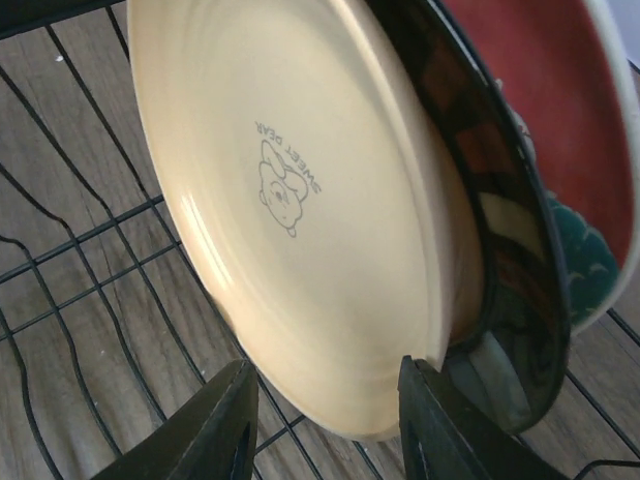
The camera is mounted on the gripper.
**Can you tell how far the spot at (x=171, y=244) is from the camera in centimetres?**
28.6 cm

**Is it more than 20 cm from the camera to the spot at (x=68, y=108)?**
Yes

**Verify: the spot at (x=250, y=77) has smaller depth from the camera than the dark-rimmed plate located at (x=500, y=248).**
No

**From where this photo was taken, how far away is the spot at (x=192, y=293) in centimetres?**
27.2 cm

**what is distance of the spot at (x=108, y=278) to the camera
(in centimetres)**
27.1 cm

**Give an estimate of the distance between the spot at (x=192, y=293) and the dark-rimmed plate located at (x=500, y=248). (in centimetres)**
21.8 cm

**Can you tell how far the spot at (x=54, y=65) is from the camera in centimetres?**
34.4 cm

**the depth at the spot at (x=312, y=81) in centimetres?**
12.9 cm

